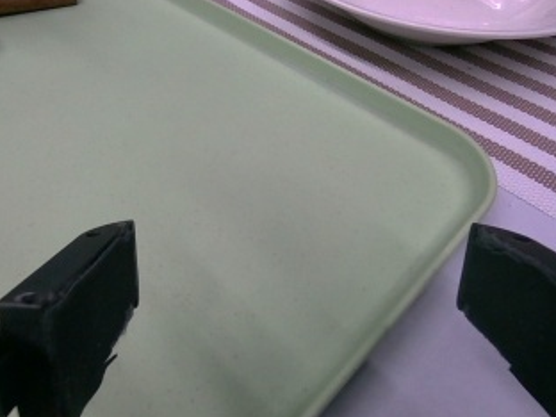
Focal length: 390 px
in the picture how much farther away the point at x=170, y=161 is than the point at x=492, y=294
I need it in cm. Number only.
8.9
in the picture how much farther away the point at x=56, y=111 is than the point at x=401, y=398
I need it in cm. Number only.
7.3
in the picture how much farther away the point at x=505, y=56 is than the point at x=542, y=129
I need it in cm. Number only.
4.1
Looking at this photo, what's the depth of the point at x=310, y=392 in cm? Number only.
11.7
Can you estimate how far the point at x=542, y=129 is from the point at x=492, y=294 in cm? Number only.
15.8
what's the real distance the point at x=56, y=111 to the point at x=310, y=392
I need it in cm. Number only.
18.0
Can you estimate how far the point at x=401, y=398 is from the point at x=170, y=161 in cm? Number only.
13.0
